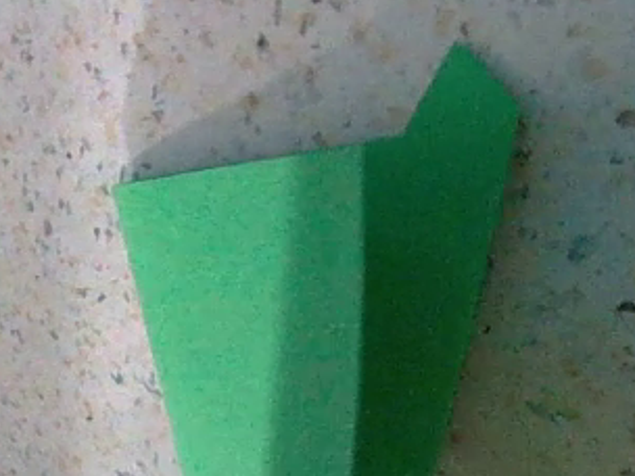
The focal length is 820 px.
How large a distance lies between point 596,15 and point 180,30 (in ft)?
0.215

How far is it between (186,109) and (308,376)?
0.049 metres

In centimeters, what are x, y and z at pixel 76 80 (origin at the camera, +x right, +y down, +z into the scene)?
(-4.5, -2.9, 15.1)

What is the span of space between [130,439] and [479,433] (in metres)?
0.089

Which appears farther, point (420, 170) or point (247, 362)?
point (247, 362)

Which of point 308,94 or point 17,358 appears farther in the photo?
point 17,358

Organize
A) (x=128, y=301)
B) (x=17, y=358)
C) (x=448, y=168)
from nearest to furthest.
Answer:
(x=448, y=168)
(x=128, y=301)
(x=17, y=358)

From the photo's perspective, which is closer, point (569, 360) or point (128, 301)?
point (569, 360)

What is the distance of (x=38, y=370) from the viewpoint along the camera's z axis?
0.628 ft

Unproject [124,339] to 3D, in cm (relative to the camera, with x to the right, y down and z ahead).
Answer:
(-3.9, 2.0, 16.2)

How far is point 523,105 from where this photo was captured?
9.5 cm

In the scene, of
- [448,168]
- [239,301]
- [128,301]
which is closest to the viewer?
[448,168]

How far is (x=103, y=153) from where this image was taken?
0.151 meters

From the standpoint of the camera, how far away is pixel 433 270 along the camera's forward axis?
99 millimetres

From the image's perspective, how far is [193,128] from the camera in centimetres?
13.3

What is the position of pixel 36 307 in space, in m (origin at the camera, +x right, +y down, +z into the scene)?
(-0.065, 0.016, 0.184)

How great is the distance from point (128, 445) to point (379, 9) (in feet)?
0.363

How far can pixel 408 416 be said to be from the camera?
10.4cm

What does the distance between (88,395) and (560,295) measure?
11.7 centimetres

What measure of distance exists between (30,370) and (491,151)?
0.462ft

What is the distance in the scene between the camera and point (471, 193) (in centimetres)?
9.6

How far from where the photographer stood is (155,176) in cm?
14.3

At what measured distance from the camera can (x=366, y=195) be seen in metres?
0.099
